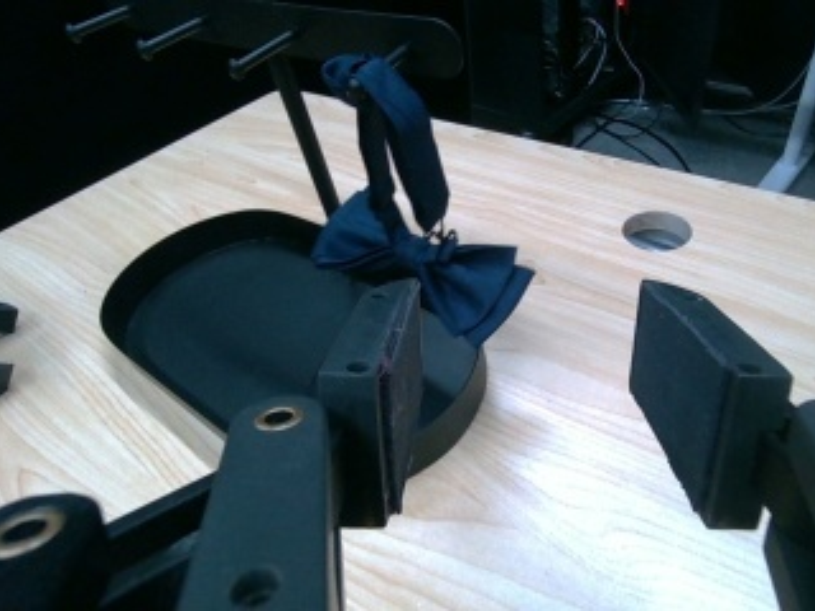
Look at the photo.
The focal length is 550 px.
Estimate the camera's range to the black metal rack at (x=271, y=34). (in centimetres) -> 27.2
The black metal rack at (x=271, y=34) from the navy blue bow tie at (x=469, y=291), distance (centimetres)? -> 16.1
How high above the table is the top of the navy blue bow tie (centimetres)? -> 18.0
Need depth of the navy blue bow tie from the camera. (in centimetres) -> 27.1
